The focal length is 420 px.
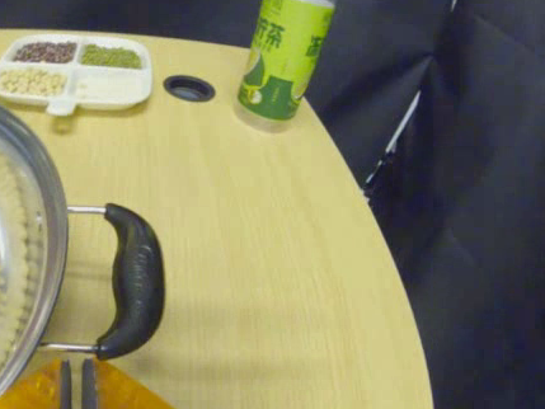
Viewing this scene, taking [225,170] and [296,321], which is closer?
[296,321]

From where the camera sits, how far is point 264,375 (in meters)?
0.218

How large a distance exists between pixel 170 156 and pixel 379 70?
0.590 m

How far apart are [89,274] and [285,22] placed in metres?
0.272

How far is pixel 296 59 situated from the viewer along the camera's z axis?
0.343 metres

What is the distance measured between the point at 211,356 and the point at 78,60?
14.47 inches

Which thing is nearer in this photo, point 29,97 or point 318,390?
point 318,390

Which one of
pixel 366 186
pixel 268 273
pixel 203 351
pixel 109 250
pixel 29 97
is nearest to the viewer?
pixel 203 351

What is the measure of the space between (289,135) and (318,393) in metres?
0.270

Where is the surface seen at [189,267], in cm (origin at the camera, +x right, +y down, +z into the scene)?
(-5.1, 4.5, 25.3)

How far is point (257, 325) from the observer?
0.786ft

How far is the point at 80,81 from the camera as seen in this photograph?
35.6 centimetres

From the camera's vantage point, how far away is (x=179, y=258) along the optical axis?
0.836 feet

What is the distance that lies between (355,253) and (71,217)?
0.693ft

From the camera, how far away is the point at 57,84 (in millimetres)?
344

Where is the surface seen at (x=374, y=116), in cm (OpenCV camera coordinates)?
(23.3, -20.0, 84.6)

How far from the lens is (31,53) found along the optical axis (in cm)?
37.4

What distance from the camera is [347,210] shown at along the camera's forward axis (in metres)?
0.347

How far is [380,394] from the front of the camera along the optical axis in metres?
0.236

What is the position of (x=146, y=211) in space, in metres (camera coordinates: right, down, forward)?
(-0.087, 0.006, 0.274)

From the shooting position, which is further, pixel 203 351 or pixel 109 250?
pixel 109 250

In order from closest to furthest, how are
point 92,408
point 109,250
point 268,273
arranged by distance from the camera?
point 92,408
point 109,250
point 268,273

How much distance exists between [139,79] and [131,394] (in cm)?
36.2
